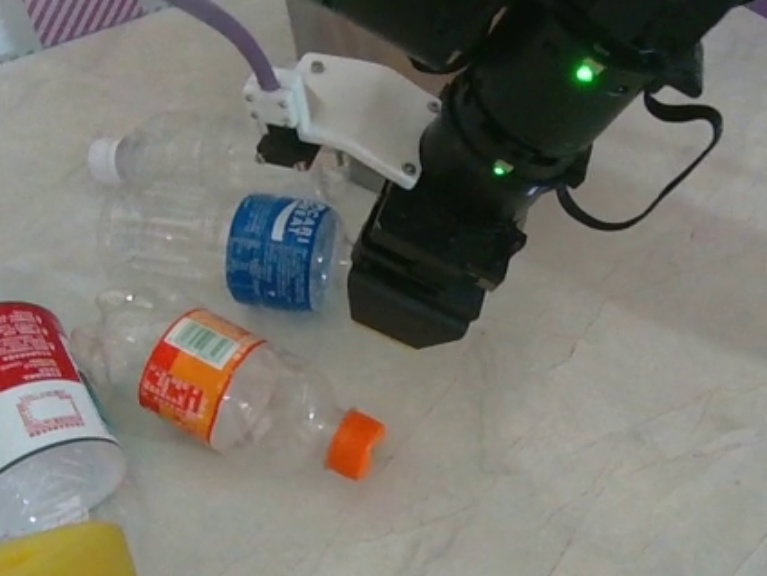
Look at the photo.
Does moving the red-labelled bottle seen at [13, 406] to the image centre require decreasing its x-coordinate?
no
Pick the item nearer the photo's right edge: the red-labelled bottle seen at [13, 406] or the orange-labelled bottle seen at [223, 384]?
the orange-labelled bottle
